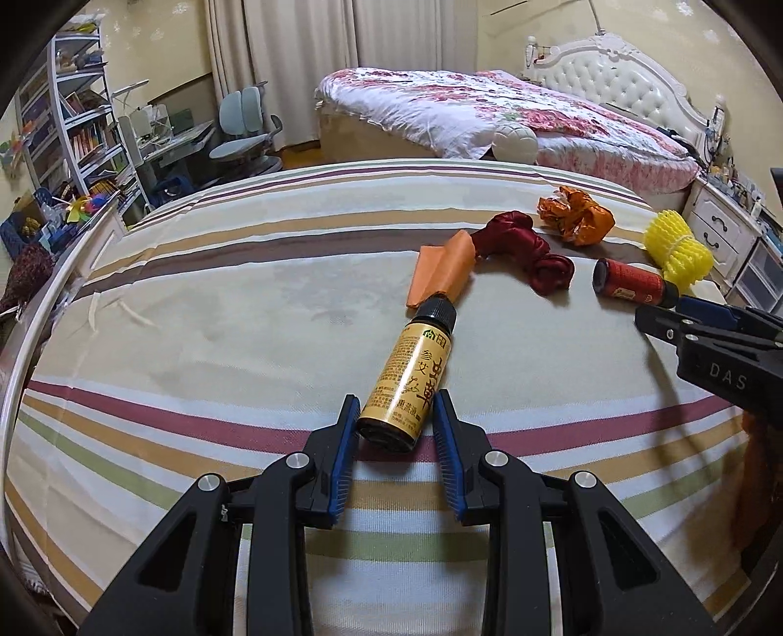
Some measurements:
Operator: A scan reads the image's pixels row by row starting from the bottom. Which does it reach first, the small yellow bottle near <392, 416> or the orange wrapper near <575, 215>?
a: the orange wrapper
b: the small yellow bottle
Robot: b: the small yellow bottle
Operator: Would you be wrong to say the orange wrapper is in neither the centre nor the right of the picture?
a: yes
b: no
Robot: a: yes
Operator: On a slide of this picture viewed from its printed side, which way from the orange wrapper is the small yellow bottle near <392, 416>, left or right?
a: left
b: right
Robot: a: left
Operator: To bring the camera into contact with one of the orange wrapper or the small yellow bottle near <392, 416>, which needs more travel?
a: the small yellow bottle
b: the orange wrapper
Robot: b: the orange wrapper
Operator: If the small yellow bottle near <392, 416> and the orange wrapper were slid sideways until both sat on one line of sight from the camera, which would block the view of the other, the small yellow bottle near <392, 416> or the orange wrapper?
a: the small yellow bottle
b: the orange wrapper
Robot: a: the small yellow bottle
